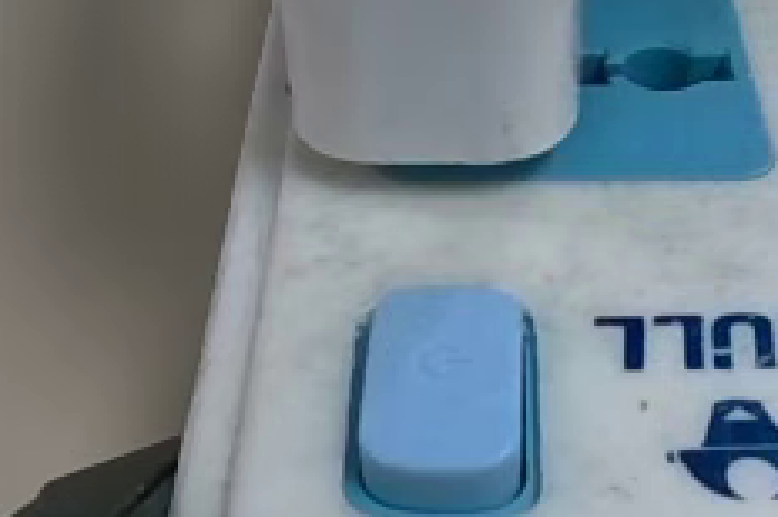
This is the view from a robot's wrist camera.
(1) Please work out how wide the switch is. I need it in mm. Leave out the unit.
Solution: 11
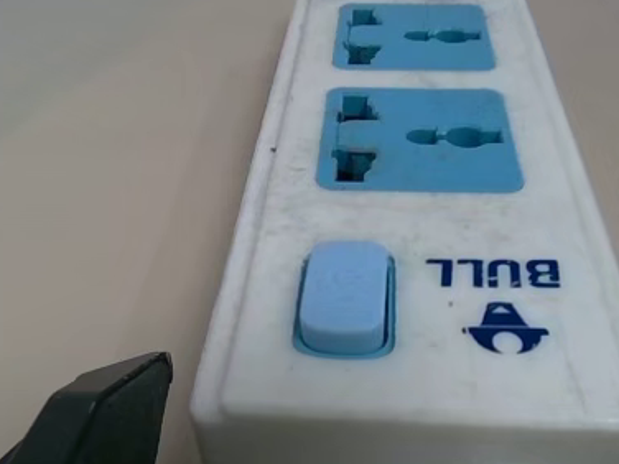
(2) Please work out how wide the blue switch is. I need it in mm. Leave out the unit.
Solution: 12
